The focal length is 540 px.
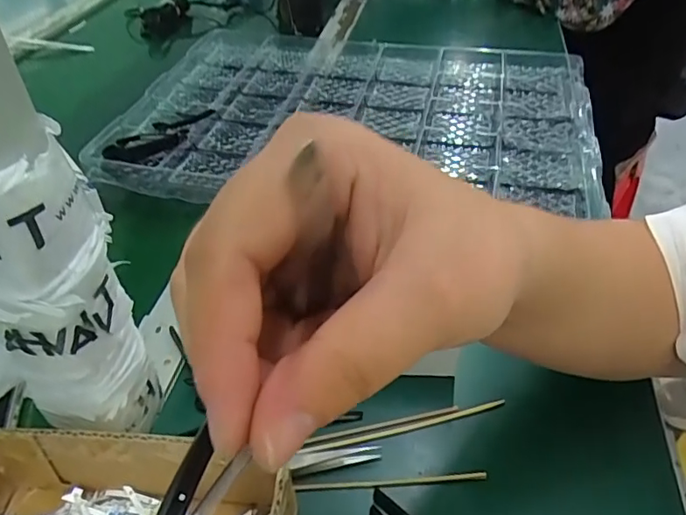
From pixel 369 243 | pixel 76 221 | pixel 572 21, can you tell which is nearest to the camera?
pixel 369 243

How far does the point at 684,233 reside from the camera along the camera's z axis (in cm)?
27.5

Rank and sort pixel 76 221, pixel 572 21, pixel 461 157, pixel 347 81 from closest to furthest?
pixel 76 221 → pixel 461 157 → pixel 347 81 → pixel 572 21

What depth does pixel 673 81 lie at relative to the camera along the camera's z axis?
1.01 meters

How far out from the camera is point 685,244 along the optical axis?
27.3cm

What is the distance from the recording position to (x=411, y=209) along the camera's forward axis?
135mm

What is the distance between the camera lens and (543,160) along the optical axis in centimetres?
48.8

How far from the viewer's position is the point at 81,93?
81.1cm

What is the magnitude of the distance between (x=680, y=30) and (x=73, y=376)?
42.33 inches

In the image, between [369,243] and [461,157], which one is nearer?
[369,243]

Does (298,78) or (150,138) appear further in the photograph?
(298,78)

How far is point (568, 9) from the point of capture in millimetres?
808

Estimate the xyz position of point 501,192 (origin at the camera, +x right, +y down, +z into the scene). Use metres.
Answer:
(0.133, -0.054, 0.454)

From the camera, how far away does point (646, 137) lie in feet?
3.55

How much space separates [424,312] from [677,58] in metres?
1.09

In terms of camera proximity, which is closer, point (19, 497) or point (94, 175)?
point (19, 497)

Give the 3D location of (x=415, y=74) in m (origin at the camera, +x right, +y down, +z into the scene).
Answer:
(0.083, -0.211, 0.625)

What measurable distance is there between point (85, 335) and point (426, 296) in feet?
0.61

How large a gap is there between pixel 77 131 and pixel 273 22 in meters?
0.36

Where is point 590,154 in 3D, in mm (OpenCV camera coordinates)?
(212, -88, 466)

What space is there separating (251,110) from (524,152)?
0.28m

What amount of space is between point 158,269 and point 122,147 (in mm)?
128

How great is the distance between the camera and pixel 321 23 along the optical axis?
0.83m
